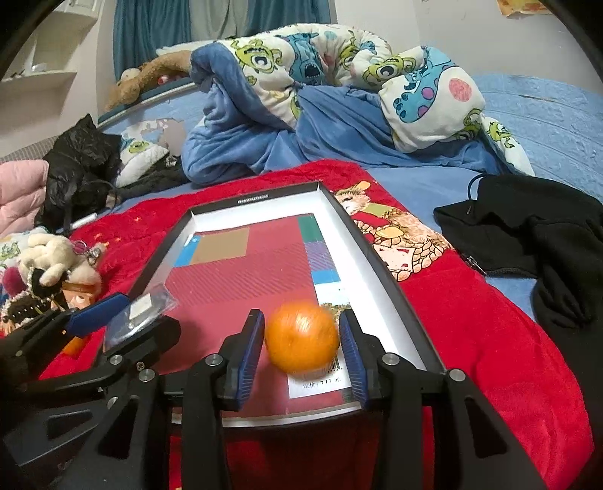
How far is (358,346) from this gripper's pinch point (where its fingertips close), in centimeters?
4.6

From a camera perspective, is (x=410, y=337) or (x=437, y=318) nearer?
(x=410, y=337)

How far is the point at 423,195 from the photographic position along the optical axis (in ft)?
1.240

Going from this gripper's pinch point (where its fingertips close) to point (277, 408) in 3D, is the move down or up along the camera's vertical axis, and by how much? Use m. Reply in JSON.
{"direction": "down", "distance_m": 0.050}

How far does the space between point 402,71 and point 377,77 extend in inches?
3.85

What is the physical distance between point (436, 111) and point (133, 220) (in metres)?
0.867

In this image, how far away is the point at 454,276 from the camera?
0.177m

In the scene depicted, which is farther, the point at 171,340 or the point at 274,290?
the point at 274,290

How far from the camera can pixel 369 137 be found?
63.0cm

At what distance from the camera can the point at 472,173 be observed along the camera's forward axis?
504 mm

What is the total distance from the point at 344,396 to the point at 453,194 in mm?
431

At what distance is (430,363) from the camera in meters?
0.092

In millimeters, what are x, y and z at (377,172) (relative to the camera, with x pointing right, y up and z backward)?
(187, 202, -518)

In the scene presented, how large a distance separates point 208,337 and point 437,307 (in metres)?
0.178

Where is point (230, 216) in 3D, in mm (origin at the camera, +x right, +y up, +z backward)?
(-106, 59, -336)

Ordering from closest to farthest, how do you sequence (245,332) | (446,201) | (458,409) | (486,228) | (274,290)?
1. (458,409)
2. (245,332)
3. (274,290)
4. (486,228)
5. (446,201)

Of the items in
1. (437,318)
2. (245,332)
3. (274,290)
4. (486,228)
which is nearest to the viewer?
(245,332)

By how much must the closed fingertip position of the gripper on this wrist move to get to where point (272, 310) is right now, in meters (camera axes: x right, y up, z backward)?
(-0.023, -0.006, -0.048)

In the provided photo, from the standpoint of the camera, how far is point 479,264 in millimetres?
187

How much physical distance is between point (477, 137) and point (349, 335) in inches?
32.87

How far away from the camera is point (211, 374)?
0.230 feet

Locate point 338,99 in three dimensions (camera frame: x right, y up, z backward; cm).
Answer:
(12.3, 50.7, -62.2)

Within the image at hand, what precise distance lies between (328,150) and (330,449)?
2.228 ft

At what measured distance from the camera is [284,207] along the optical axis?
0.339m

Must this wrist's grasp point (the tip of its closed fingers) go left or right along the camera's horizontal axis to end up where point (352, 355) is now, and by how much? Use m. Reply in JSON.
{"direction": "right", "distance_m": 0.021}

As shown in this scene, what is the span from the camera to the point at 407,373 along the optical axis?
67mm

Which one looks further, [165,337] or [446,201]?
[446,201]
